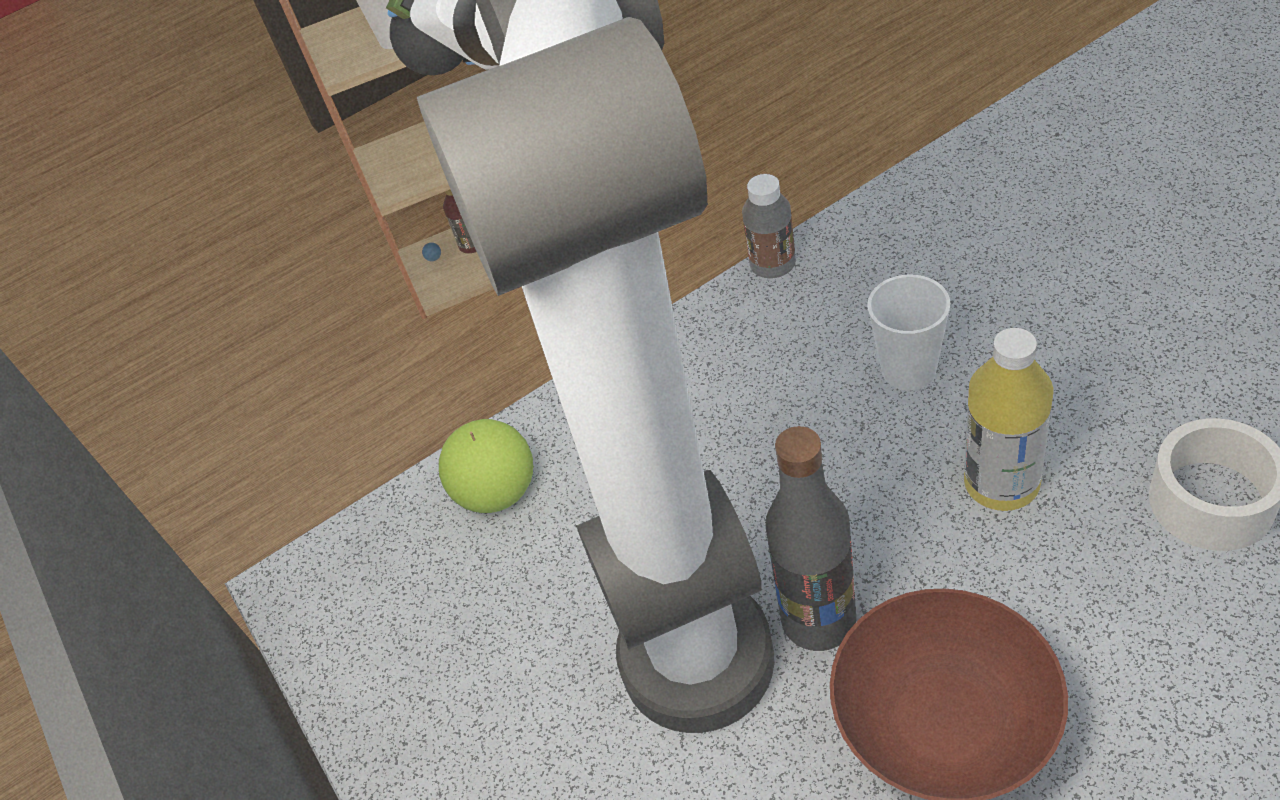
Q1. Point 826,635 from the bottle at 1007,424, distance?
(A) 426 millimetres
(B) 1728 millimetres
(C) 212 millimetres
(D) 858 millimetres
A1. C

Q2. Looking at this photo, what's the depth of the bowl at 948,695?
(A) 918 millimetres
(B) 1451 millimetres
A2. A

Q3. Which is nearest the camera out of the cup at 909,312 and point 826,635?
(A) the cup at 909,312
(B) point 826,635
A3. B

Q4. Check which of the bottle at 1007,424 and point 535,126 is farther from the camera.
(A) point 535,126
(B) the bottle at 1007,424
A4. B

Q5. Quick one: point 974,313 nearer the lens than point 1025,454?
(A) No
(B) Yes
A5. A

